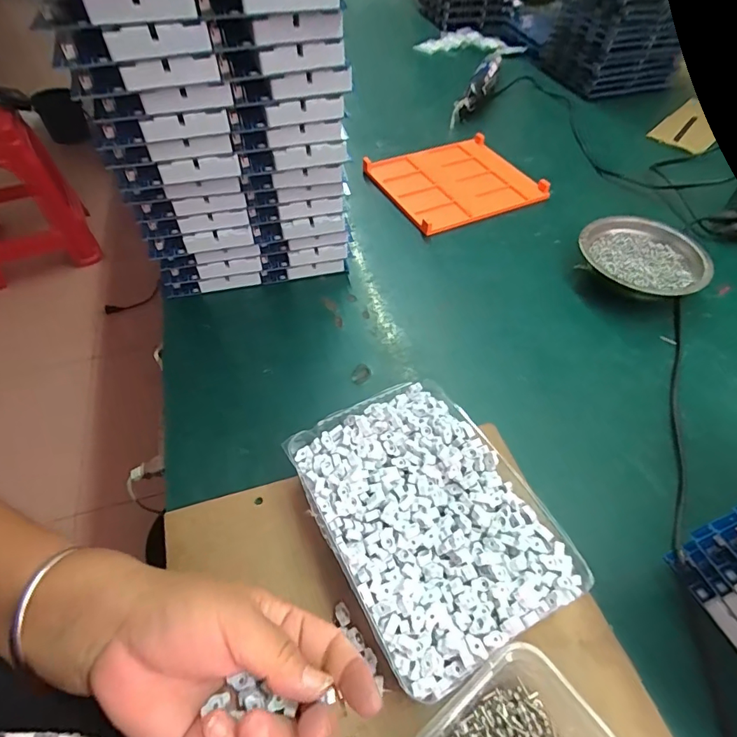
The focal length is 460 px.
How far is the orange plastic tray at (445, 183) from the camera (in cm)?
63.0
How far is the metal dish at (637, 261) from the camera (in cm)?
50.3
